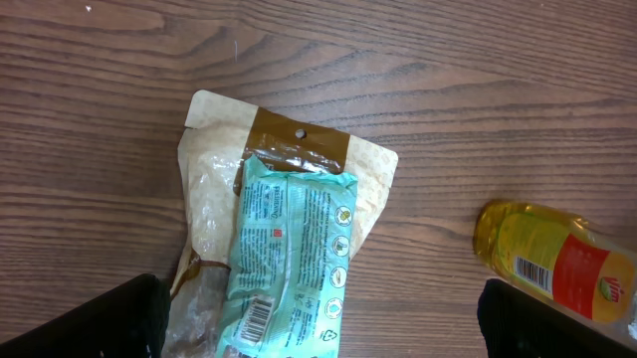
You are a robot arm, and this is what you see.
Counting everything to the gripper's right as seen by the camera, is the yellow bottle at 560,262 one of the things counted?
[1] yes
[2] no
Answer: [1]
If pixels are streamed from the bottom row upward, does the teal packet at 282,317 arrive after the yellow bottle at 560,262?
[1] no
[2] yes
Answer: [1]
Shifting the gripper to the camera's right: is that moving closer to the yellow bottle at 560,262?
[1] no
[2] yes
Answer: [2]
